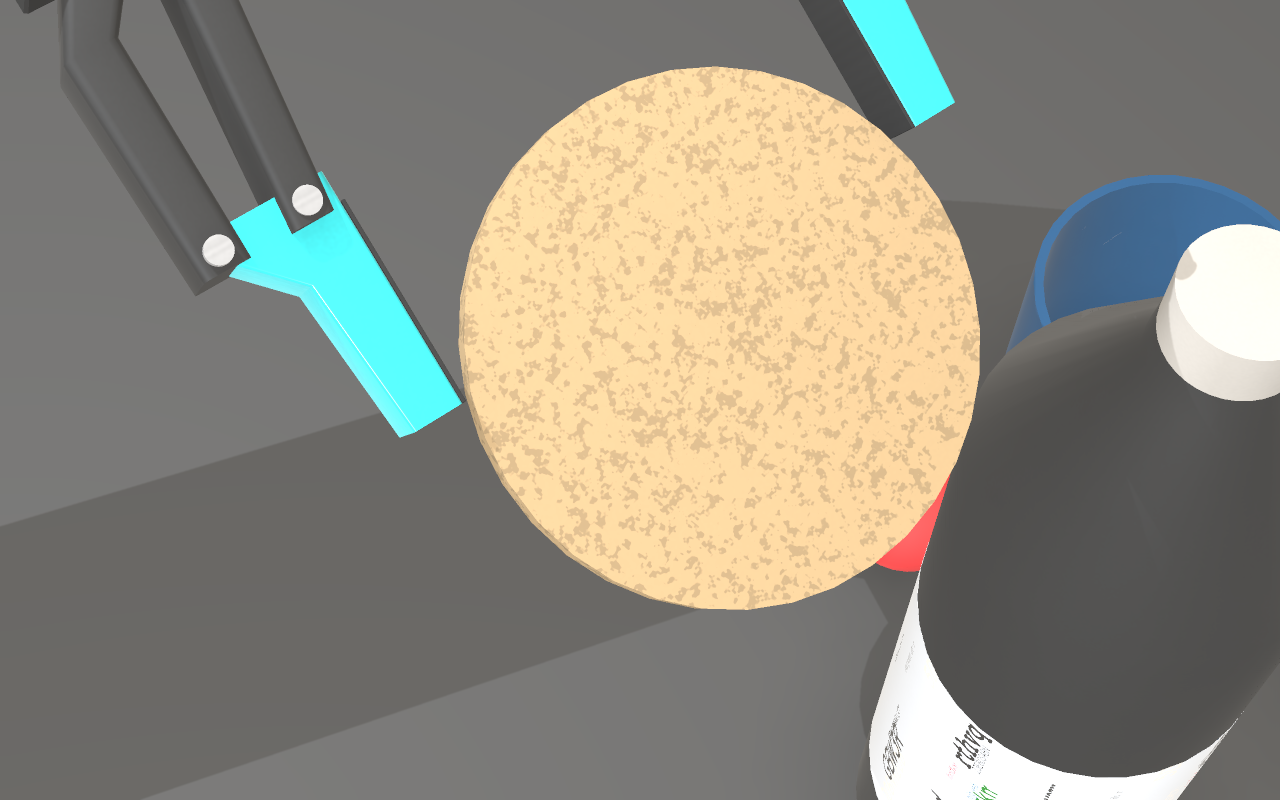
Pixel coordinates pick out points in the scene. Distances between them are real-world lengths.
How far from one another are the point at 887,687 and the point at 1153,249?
0.638ft

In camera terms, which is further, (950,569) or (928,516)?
(928,516)

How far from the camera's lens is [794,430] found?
1.122 feet

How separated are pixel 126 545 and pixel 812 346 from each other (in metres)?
0.43

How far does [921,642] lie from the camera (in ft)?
1.77

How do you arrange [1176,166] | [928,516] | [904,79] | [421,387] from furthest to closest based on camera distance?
[1176,166]
[928,516]
[904,79]
[421,387]

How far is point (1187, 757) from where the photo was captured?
0.52 m

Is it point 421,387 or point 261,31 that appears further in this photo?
point 261,31

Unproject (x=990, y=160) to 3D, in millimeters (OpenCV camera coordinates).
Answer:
(130, -89, 794)

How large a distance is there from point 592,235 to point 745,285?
0.086ft

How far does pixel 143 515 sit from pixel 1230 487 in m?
0.41

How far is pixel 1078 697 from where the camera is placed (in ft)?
1.58

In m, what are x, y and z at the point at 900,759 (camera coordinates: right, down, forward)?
(0.072, 0.100, 0.596)

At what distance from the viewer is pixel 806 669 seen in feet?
2.29

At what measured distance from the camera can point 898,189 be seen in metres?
0.35

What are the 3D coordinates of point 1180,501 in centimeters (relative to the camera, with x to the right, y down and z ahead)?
(10.8, 2.0, 43.1)

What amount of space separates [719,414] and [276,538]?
15.95 inches

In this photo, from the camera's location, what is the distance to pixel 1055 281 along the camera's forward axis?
27.79 inches

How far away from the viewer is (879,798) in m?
0.64

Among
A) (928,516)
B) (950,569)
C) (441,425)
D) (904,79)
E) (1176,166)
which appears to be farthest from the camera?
(1176,166)

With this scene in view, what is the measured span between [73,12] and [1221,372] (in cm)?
21.9

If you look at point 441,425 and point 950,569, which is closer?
point 950,569

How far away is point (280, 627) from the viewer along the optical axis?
703 mm
